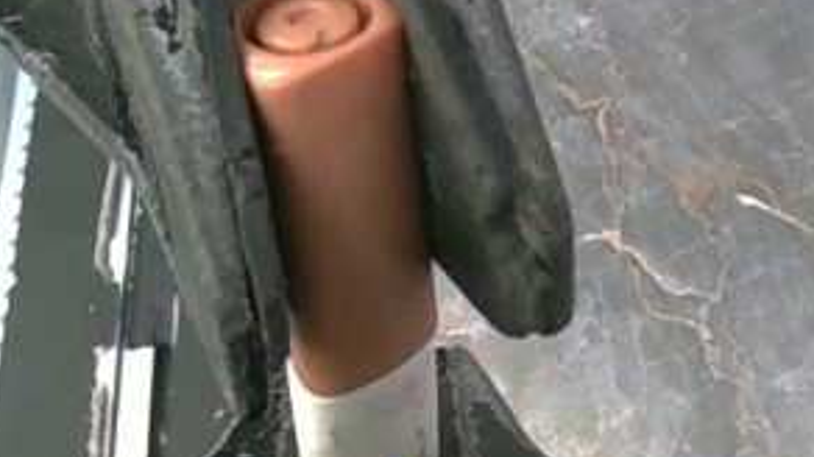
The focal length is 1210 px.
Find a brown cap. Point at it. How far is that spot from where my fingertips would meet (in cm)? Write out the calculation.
Where the fingertips would meet: pixel (382, 371), depth: about 15.0 cm
Brown cap: pixel (324, 43), depth: about 8.4 cm
Ahead = object depth - fingertip depth = 8.4 - 15.0 = -6.6 cm
Right of the fingertips: about -0.3 cm
Down from the fingertips: about -3.0 cm
Distance = sqrt(ahead^2 + right^2 + down^2) = sqrt((-6.6)^2 + (-0.3)^2 + (-3.0)^2) = 7.3 cm
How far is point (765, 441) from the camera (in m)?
0.316
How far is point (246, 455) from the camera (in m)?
0.105
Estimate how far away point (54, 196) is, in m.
0.468
